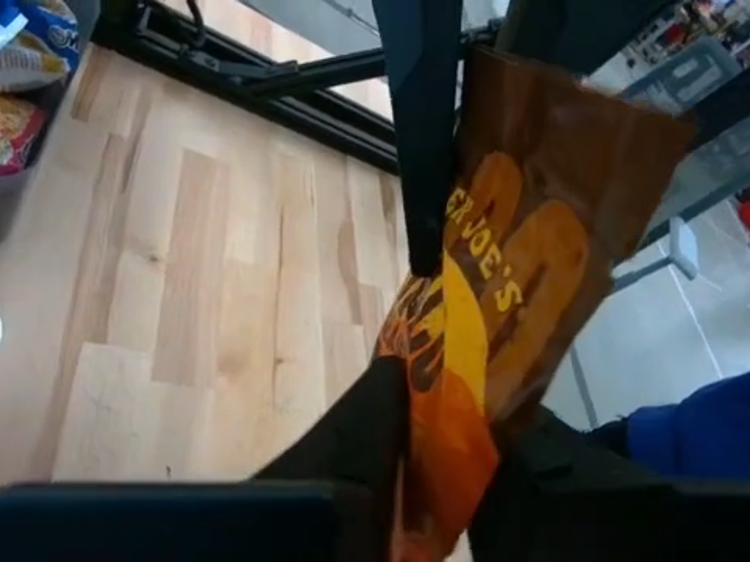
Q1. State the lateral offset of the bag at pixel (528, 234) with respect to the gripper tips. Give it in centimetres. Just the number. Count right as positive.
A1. +1.1

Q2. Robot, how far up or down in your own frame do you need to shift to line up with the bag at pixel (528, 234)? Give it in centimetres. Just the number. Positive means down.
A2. -3.8

